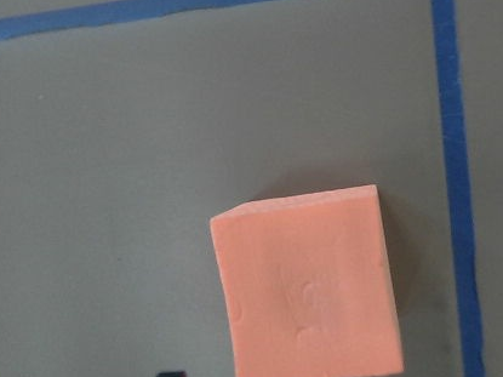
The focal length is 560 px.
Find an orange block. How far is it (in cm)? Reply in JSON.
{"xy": [302, 258], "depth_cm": 19.1}
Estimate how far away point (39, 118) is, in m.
0.26
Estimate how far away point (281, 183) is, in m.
0.25
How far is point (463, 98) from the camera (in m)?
0.24
